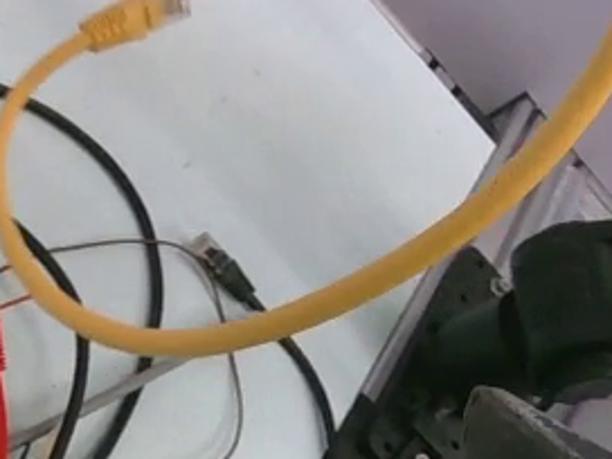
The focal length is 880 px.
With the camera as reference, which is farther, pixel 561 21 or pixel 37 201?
pixel 561 21

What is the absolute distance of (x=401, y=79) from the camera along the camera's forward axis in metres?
0.686

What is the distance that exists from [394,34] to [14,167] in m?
0.370

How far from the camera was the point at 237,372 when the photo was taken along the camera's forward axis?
461 millimetres

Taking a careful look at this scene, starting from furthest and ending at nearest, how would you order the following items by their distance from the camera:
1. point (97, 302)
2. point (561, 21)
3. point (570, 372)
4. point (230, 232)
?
point (561, 21) > point (230, 232) > point (570, 372) > point (97, 302)

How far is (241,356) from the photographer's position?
0.468 m

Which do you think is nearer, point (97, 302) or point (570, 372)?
point (97, 302)

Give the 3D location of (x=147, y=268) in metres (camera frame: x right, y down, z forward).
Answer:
(-0.083, 0.021, 0.454)

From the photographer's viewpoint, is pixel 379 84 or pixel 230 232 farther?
pixel 379 84

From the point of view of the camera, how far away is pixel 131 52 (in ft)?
1.694

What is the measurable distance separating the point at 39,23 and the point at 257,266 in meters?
0.181

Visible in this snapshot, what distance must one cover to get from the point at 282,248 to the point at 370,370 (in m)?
0.090

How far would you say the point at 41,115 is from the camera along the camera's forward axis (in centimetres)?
45.1

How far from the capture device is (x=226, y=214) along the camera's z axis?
1.665 ft

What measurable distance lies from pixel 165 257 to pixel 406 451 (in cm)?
17.4

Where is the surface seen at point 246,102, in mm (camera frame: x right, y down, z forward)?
(-39, -79, 562)

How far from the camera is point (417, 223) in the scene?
24.42 inches

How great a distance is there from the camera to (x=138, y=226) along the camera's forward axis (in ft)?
1.519

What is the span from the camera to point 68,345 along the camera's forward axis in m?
0.403

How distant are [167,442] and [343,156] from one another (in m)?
0.254

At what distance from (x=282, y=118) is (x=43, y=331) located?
0.784 ft

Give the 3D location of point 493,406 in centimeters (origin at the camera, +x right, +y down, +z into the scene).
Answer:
(2.9, 2.8, 13.9)

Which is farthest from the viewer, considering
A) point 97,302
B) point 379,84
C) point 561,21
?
point 561,21
